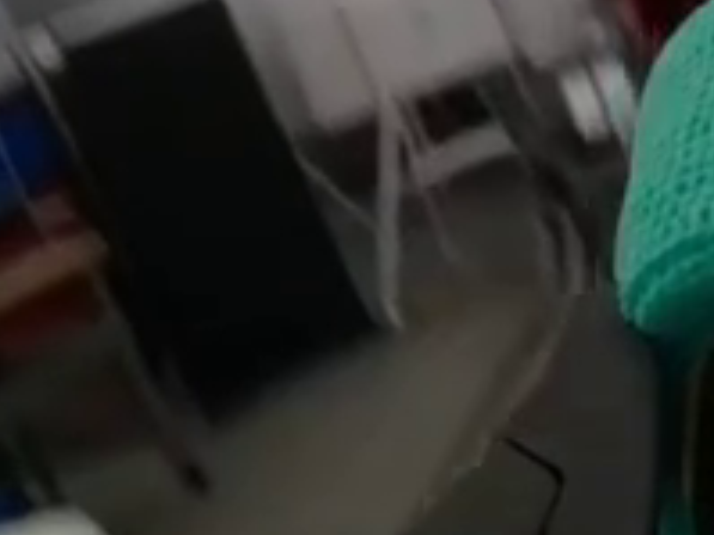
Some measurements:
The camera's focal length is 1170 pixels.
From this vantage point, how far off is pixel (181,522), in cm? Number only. 423.4
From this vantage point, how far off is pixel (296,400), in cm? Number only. 504.6
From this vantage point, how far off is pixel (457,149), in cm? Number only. 476.3
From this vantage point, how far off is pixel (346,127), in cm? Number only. 486.7
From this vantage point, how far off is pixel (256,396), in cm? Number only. 484.2
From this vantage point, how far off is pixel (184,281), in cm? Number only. 456.1
